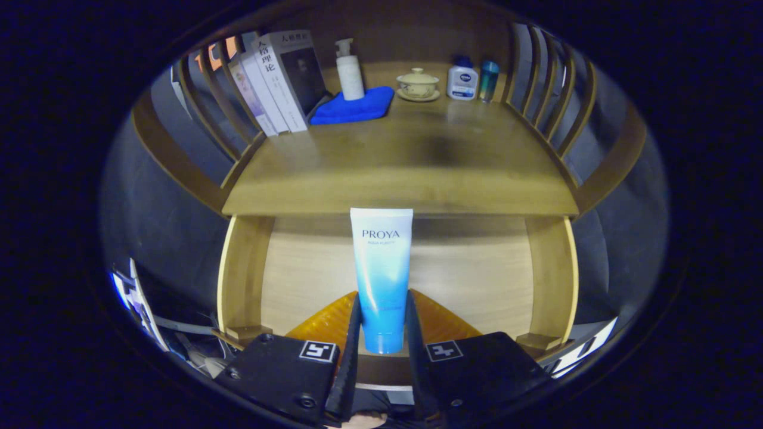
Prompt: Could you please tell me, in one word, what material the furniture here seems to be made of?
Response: Wood

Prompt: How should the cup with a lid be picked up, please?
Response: Gently, keeping it upright and the lid on

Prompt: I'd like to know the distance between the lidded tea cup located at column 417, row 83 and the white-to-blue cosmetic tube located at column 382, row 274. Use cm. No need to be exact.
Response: 36 centimeters

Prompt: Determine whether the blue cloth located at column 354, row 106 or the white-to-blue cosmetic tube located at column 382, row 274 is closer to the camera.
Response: The white-to-blue cosmetic tube

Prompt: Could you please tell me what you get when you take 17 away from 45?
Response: It's 28

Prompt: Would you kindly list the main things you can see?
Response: I can see books, a white pump bottle, a folded blue cloth, a lidded cup, two small bottles or similar containers, and a PROYA tube held by a gripper over an open drawer.

